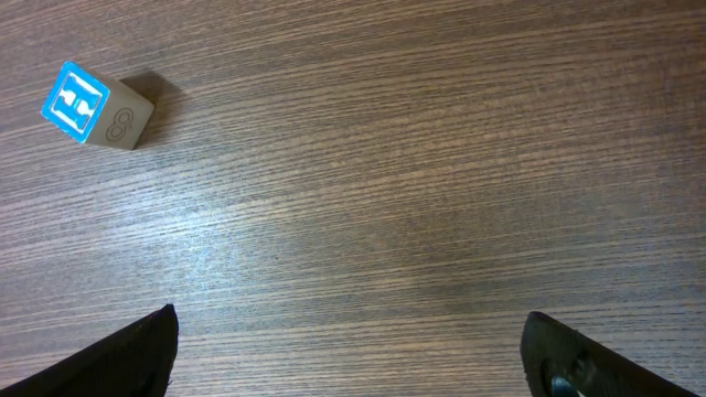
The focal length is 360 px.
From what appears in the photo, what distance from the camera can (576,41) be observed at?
0.16 metres

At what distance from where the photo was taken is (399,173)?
0.574 feet

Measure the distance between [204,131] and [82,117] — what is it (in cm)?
5.6

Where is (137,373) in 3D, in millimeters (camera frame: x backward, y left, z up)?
(-78, 47, -39)

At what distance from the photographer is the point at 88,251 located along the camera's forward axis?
207 millimetres

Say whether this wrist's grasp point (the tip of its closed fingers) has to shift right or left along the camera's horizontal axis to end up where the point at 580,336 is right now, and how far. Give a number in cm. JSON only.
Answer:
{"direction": "right", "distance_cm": 5.0}

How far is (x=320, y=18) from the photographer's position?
0.596 feet

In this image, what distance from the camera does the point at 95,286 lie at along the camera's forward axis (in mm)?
206

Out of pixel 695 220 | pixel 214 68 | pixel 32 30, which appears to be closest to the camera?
pixel 695 220

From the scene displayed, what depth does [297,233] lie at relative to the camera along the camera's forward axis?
0.18 meters

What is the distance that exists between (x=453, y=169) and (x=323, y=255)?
0.08m

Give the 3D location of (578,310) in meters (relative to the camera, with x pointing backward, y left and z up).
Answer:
(-0.161, -0.104, -0.052)

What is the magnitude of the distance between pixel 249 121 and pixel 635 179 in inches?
7.29

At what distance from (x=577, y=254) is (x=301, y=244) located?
0.13 metres

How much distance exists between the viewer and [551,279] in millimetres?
163

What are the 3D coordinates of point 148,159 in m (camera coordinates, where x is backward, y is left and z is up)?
(-0.200, 0.113, 0.021)

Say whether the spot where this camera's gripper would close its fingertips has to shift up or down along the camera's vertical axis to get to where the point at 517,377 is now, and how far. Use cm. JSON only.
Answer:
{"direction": "down", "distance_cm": 5.0}

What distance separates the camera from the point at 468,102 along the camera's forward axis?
169 mm

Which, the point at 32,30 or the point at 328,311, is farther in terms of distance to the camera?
the point at 32,30

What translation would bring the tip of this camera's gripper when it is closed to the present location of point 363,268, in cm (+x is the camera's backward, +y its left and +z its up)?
(-8.4, -0.7, -0.1)

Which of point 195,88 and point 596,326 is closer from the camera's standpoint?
point 596,326

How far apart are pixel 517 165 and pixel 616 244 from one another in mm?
55

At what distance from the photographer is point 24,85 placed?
21.4 cm

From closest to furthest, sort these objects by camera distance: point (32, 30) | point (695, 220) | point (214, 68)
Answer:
point (695, 220), point (214, 68), point (32, 30)

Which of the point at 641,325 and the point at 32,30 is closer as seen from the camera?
the point at 641,325

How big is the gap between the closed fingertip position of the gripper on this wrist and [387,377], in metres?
0.10

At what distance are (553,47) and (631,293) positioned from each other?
0.381ft
